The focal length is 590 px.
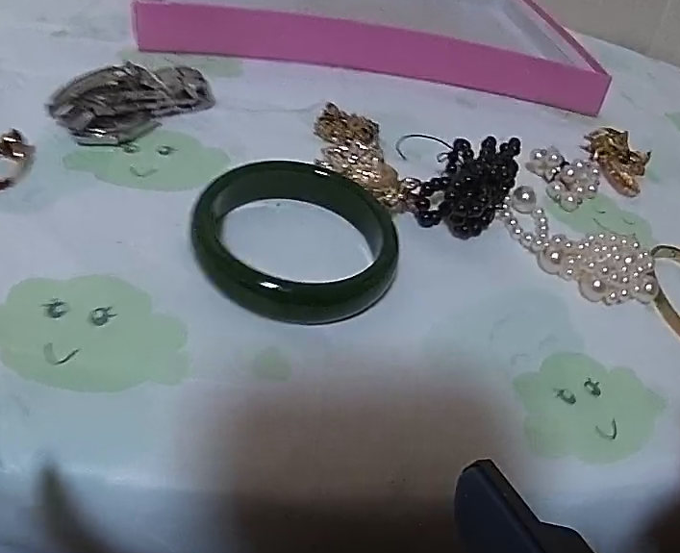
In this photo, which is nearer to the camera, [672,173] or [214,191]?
[214,191]

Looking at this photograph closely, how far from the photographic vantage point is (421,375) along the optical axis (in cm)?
17.8

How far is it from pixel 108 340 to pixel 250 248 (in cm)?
6.1

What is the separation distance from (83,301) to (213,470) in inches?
2.70

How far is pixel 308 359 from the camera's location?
172mm

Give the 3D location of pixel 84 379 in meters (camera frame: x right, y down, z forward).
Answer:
(-0.069, 0.028, 0.150)

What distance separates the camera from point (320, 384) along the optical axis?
6.58 inches

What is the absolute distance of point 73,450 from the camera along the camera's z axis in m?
0.134

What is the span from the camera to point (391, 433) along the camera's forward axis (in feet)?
0.528

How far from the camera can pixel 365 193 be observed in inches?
8.61

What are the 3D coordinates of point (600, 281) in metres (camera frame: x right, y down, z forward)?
(0.111, 0.001, 0.234)

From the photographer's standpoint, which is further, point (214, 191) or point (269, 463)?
point (214, 191)

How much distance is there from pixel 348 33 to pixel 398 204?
0.127 m

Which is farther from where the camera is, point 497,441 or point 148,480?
point 497,441

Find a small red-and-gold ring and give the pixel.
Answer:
(1,161)

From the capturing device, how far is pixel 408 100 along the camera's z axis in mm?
310

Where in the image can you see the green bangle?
(294,239)

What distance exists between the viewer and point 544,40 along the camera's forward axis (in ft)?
1.388

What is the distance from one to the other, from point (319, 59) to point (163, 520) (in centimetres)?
26.0
